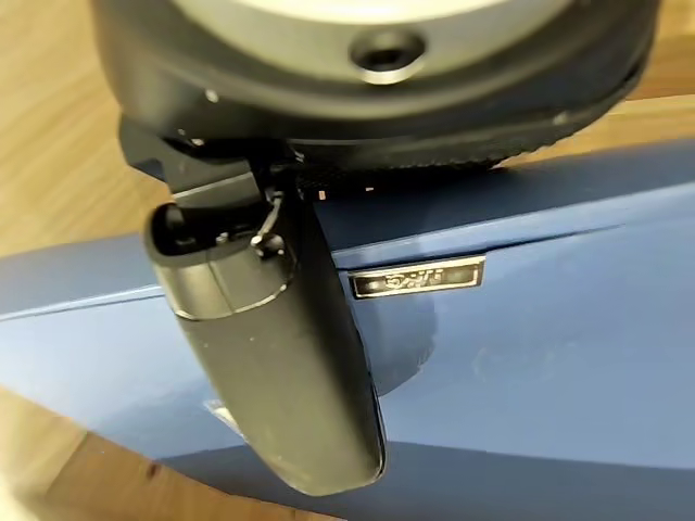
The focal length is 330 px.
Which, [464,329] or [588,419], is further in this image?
[588,419]

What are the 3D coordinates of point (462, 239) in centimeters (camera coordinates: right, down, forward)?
(2.6, -0.7, 7.3)

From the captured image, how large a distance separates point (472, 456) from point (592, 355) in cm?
7.5

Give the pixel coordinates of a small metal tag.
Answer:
[418,278]

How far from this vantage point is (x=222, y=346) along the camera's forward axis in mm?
66

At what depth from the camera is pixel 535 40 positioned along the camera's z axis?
43mm

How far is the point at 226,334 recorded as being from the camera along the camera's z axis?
64mm

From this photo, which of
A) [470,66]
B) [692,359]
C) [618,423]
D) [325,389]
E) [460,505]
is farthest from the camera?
[460,505]

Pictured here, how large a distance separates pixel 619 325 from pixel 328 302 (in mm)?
83

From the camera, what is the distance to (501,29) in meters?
0.044

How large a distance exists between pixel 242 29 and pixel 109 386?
141 millimetres

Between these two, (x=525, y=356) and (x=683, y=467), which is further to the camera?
(x=683, y=467)

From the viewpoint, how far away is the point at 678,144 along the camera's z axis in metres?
0.074

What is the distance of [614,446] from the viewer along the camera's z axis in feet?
0.428

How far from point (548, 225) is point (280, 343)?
6.1 centimetres

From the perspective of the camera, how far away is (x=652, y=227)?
77 mm

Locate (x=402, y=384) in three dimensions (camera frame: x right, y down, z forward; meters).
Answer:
(0.019, 0.039, 0.112)

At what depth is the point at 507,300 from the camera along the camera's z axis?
88mm
